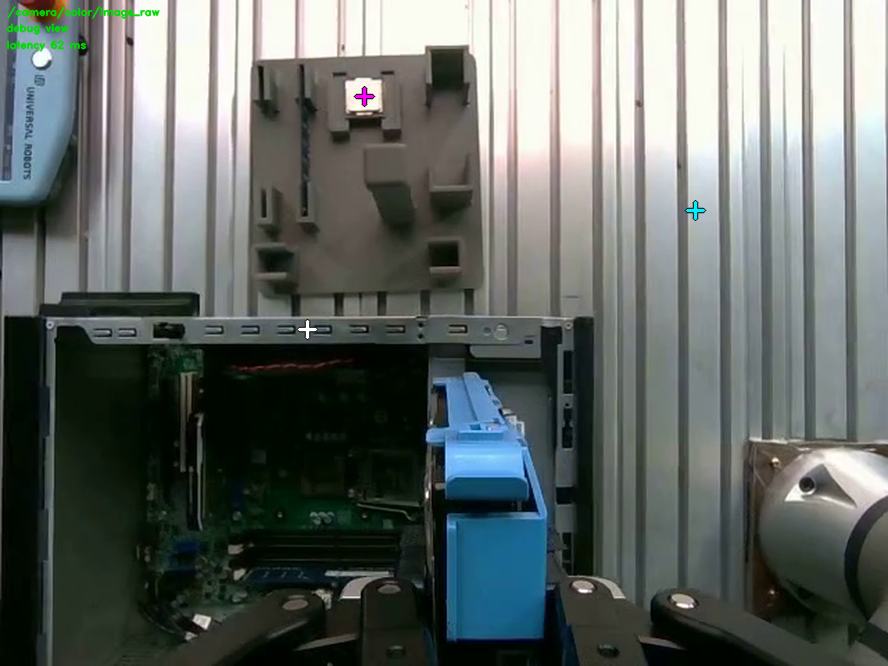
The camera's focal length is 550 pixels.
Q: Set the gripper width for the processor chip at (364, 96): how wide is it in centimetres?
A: The estimated width of the processor chip at (364, 96) is 3.2 cm.
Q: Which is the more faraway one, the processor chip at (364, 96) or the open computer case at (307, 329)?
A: Of the pair the processor chip at (364, 96) and the open computer case at (307, 329), the one farther out is the processor chip.
